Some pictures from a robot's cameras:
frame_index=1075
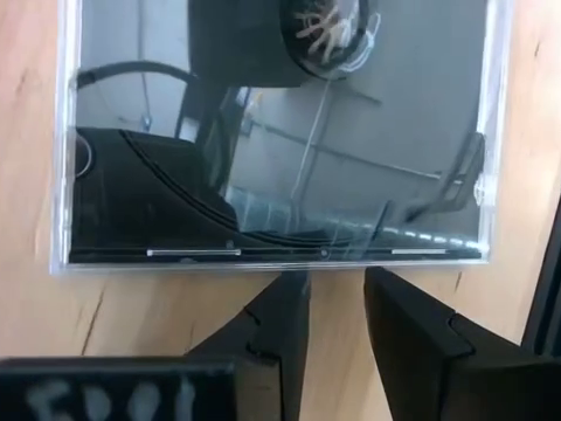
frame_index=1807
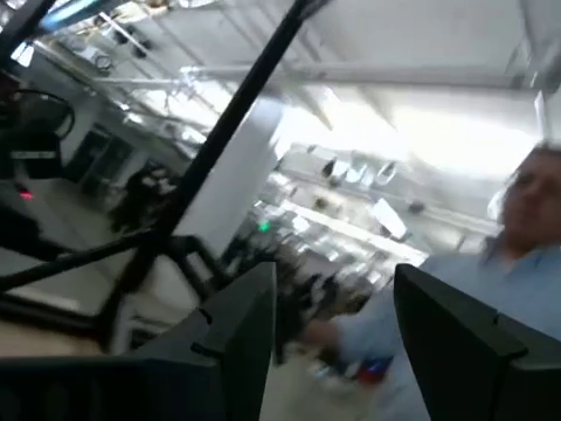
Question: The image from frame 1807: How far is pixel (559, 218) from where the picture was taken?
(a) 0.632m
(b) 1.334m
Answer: a

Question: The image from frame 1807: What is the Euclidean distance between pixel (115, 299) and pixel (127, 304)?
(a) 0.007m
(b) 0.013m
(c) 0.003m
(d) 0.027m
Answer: d

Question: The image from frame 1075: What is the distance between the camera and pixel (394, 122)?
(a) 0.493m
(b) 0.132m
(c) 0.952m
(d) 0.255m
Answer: b

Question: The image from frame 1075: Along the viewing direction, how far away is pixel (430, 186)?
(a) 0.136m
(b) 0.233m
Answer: a

